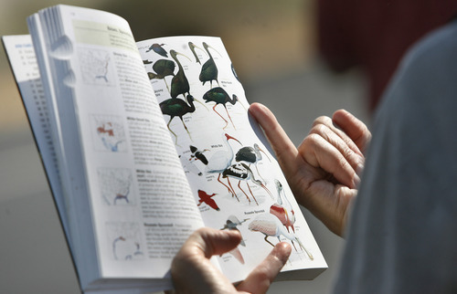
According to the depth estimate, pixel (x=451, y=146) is 0.482 meters from the camera.
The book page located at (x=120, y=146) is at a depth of 0.709 meters.
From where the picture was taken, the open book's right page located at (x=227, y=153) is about 0.797 meters away.
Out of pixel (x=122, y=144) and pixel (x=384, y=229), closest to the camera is pixel (x=384, y=229).
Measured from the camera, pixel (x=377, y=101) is 0.500 meters away.
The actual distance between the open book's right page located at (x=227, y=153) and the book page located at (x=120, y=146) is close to 0.114 meters.
